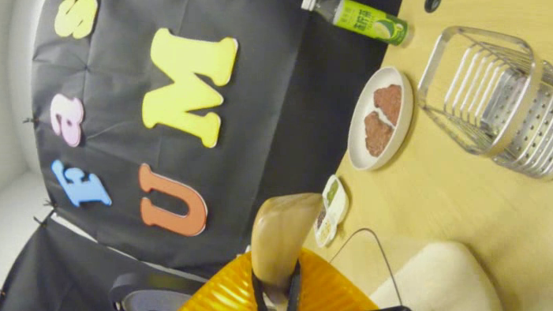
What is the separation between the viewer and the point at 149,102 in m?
0.730

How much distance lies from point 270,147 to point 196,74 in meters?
0.320

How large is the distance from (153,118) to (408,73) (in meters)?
0.727

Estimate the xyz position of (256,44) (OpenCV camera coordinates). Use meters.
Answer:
(-0.050, -0.333, 0.620)

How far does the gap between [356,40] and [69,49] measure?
104.9cm

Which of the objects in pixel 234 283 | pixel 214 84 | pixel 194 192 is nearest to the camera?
pixel 234 283

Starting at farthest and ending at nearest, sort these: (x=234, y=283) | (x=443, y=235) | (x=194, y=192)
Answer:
1. (x=194, y=192)
2. (x=443, y=235)
3. (x=234, y=283)

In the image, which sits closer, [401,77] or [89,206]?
[401,77]

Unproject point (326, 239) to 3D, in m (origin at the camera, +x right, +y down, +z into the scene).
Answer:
(0.115, 0.217, 0.549)

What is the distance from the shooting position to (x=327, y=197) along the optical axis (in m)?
0.620

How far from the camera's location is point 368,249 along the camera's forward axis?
35.9 cm

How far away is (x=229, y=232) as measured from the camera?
0.868m

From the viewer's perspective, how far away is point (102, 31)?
646 millimetres

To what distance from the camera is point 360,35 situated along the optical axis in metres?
0.574

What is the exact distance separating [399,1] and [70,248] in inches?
68.57

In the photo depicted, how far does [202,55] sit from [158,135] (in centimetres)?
32.4

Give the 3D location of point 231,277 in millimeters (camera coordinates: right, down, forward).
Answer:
(-19, 61, 100)

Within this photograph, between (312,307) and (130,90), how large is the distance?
0.870 meters

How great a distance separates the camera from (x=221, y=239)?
887 millimetres

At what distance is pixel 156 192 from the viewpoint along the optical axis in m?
0.858

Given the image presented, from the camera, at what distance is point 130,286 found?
0.982 feet

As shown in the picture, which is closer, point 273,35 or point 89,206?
point 273,35

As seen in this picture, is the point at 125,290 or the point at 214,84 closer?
the point at 125,290
